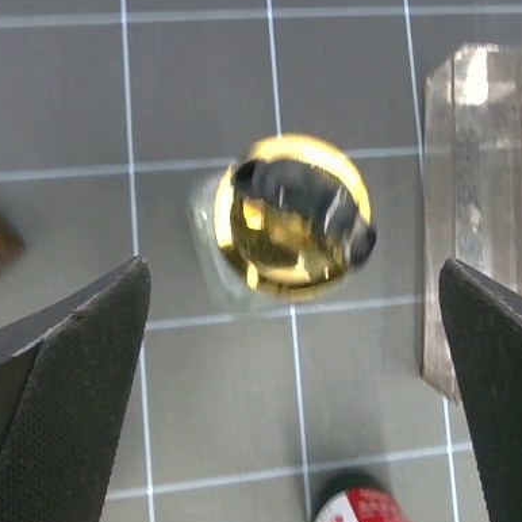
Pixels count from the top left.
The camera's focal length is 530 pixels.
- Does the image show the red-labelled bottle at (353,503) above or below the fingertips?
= below
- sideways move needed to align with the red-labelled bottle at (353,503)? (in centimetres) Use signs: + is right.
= +3.3
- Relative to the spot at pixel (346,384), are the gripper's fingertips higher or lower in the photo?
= higher
